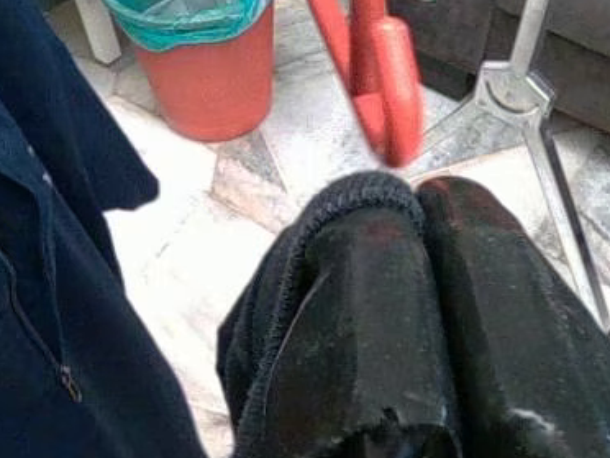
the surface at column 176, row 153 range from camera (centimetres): 106
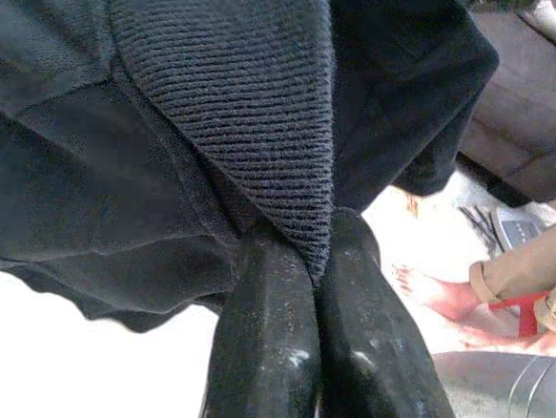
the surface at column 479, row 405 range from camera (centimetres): 31
